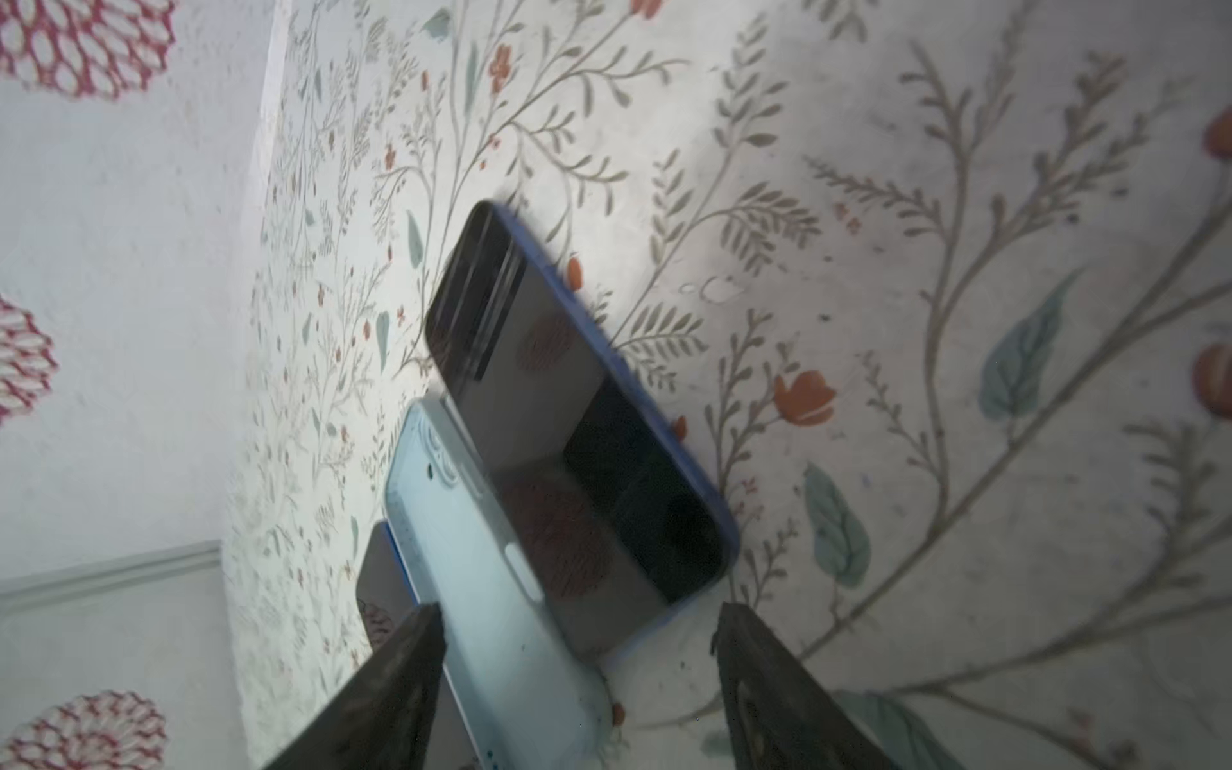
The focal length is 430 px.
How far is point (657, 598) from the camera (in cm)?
11.6
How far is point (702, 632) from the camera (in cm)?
11.3
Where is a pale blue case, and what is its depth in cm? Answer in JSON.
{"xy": [532, 699], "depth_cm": 15.9}
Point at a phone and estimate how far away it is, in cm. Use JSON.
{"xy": [618, 514], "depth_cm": 12.5}
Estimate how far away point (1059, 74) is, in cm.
6.9
